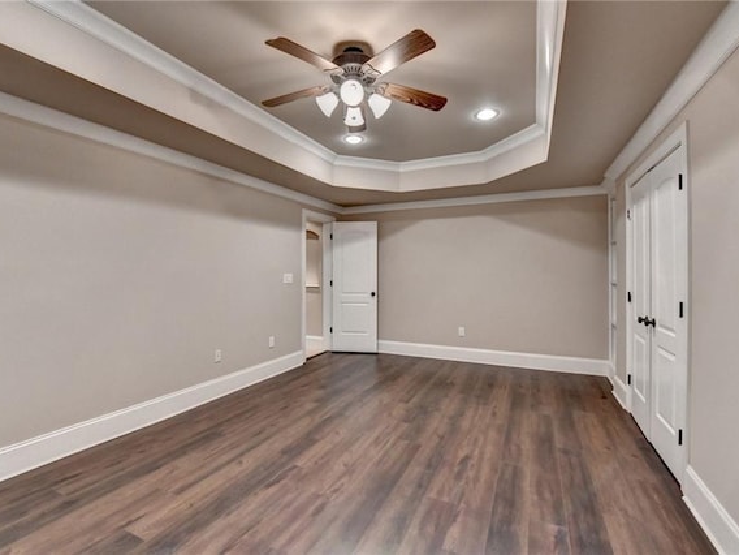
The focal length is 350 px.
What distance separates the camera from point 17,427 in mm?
2367

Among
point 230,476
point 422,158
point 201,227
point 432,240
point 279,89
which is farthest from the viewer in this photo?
point 432,240

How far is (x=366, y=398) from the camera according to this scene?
12.1 ft

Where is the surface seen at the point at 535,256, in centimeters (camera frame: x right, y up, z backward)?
(228, 29, -469)

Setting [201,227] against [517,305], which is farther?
[517,305]

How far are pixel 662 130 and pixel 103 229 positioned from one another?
4211 mm

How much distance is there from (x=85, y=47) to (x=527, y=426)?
407cm

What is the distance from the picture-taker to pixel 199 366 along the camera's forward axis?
3.59m

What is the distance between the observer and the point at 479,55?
235cm

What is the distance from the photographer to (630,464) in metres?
2.32

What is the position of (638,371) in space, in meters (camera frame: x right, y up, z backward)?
(2.31, -0.81, -2.91)

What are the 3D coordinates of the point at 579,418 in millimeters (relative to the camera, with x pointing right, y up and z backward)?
(1901, -1274, -3075)

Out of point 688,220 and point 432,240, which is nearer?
point 688,220

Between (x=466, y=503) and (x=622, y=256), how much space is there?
289cm

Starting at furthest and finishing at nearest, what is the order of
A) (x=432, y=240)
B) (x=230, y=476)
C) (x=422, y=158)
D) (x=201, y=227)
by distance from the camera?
(x=432, y=240)
(x=422, y=158)
(x=201, y=227)
(x=230, y=476)

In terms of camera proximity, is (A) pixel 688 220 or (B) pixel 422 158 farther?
(B) pixel 422 158

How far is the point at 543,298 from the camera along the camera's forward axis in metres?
4.64

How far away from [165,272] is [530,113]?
12.0 ft

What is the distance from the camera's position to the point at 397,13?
2005mm

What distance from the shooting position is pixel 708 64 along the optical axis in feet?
5.54

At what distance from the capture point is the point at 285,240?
15.5 feet

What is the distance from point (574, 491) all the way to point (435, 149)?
3.57 meters

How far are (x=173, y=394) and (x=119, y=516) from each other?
1.47 m
